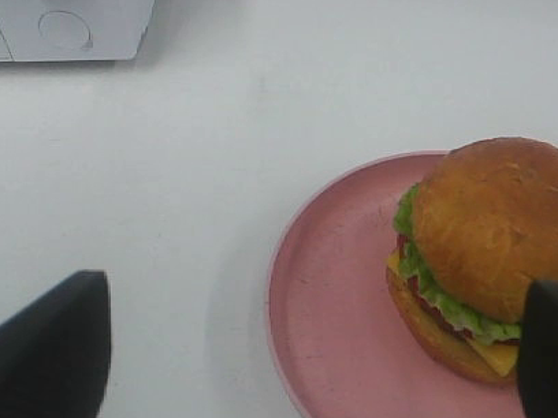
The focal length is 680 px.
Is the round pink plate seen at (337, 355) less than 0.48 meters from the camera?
Yes

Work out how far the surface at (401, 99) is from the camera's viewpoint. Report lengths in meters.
0.502 meters

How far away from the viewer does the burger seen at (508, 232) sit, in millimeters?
306 millimeters

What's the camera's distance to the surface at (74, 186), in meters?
0.470 meters

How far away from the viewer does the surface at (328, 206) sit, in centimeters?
41.9 centimeters

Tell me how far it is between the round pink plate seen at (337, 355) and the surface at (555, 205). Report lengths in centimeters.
14.1 centimeters

